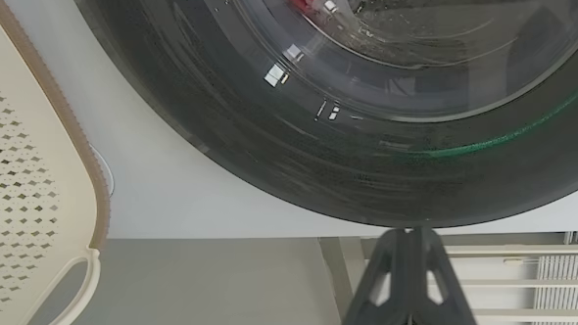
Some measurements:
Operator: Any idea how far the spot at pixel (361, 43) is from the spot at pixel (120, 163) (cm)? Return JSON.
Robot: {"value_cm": 26.5}
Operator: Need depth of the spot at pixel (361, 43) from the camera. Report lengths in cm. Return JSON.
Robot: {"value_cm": 43.8}
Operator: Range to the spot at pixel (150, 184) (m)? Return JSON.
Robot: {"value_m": 0.528}
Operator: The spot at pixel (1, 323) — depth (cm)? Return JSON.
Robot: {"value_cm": 43.1}
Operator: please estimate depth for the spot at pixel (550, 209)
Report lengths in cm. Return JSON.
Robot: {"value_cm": 42.5}
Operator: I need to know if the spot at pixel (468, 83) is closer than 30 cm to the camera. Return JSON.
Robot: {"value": false}
